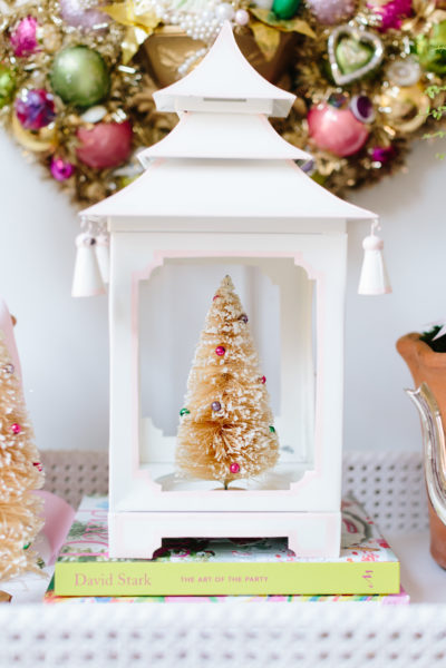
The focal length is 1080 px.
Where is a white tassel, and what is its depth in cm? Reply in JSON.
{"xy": [374, 267], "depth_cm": 87.7}
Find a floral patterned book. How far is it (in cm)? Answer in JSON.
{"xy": [224, 563], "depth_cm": 86.0}
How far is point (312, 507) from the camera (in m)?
0.872
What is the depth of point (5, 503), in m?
0.869
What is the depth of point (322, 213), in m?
0.830
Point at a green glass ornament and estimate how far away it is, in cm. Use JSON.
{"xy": [80, 76], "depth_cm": 104.2}
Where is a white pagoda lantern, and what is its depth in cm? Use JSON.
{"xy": [225, 228], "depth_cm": 85.4}
